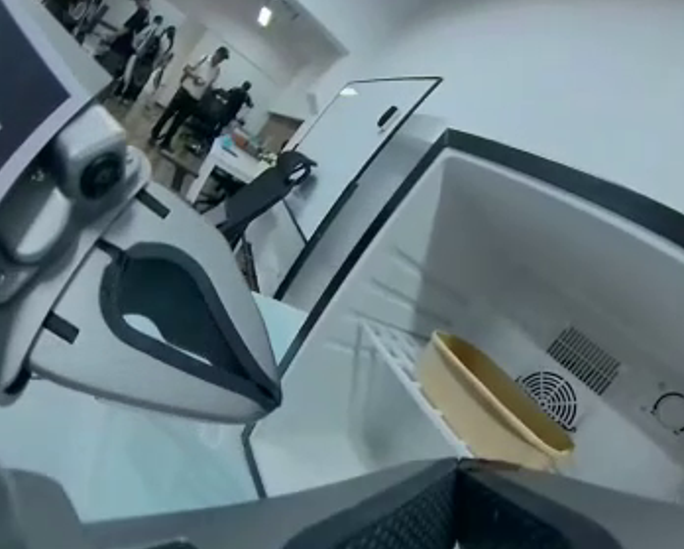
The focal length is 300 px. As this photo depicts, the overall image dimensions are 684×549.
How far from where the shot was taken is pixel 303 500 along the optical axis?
0.07 meters

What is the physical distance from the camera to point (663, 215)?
0.10 metres

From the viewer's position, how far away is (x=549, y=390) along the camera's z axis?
0.885ft

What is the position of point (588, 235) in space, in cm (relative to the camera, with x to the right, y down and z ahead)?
(17.1, -3.5, 16.1)

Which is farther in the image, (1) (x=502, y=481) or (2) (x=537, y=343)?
(2) (x=537, y=343)

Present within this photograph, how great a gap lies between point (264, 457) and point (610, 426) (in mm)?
422

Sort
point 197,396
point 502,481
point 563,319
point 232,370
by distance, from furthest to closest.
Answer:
point 563,319
point 232,370
point 197,396
point 502,481

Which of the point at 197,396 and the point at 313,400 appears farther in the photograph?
the point at 313,400

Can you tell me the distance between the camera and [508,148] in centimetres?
21.5

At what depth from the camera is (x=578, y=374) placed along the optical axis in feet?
0.83

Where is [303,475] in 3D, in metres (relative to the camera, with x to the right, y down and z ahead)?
(-0.065, 0.251, 0.346)

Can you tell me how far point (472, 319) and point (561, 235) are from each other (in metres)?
0.22

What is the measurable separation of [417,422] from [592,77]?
3.415ft

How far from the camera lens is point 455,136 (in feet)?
0.90

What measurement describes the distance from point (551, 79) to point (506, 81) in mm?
241

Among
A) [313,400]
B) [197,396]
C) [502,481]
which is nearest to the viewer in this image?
[502,481]

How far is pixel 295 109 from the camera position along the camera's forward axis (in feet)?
12.21

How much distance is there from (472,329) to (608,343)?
0.629 ft

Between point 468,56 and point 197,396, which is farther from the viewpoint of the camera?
point 468,56

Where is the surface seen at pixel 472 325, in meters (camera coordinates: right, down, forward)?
(0.186, 0.073, 0.395)

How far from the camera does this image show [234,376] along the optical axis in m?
0.14

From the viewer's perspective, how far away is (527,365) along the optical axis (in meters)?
0.31

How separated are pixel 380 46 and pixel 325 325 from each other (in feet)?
9.75
